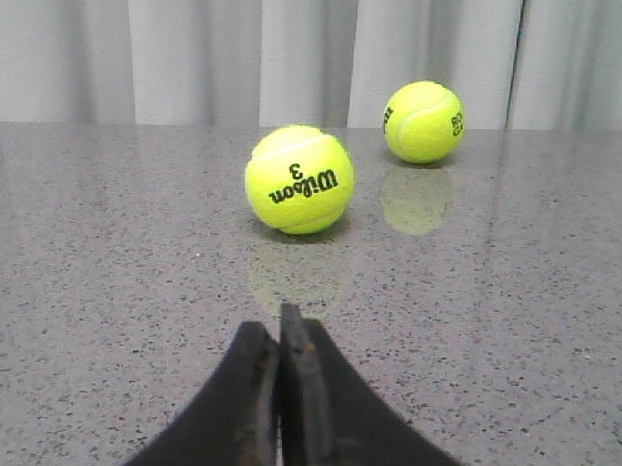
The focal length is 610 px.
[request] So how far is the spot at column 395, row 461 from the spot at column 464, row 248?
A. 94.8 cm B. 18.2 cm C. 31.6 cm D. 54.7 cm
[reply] C
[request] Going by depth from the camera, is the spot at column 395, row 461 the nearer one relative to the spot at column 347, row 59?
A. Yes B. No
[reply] A
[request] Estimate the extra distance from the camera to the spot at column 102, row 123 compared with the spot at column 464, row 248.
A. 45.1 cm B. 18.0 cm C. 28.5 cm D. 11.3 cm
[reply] C
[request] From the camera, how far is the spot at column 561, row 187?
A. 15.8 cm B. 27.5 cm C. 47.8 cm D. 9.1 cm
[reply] C
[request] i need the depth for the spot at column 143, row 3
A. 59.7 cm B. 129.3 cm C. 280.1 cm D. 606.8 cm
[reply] A
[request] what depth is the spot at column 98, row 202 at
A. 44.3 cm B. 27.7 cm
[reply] A
